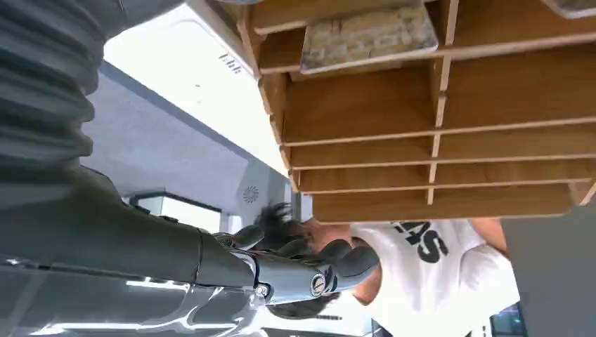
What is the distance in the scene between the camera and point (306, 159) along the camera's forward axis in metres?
0.223

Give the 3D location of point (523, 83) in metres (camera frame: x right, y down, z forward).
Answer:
(0.137, -0.053, 0.183)

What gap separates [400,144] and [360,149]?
0.090ft

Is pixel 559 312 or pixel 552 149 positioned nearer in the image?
pixel 552 149

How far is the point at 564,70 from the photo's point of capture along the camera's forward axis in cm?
18.1

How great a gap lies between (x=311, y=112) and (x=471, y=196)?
0.141 m

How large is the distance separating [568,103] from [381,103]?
0.103 meters

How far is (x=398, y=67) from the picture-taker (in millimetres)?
213

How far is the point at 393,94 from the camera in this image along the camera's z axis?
8.07 inches

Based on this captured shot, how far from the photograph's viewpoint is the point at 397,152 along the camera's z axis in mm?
210

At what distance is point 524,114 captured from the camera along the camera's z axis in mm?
175

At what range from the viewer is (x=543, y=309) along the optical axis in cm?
29.1

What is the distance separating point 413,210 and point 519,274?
17.3 centimetres

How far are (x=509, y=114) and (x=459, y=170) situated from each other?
0.174 ft

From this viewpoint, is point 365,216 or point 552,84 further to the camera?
point 365,216

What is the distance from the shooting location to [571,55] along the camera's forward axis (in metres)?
0.184

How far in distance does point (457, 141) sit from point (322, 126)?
0.298 ft

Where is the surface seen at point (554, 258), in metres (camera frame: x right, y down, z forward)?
(0.260, 0.090, 0.306)

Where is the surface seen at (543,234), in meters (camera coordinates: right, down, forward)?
(0.261, 0.068, 0.320)

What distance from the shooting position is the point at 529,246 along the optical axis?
0.319m
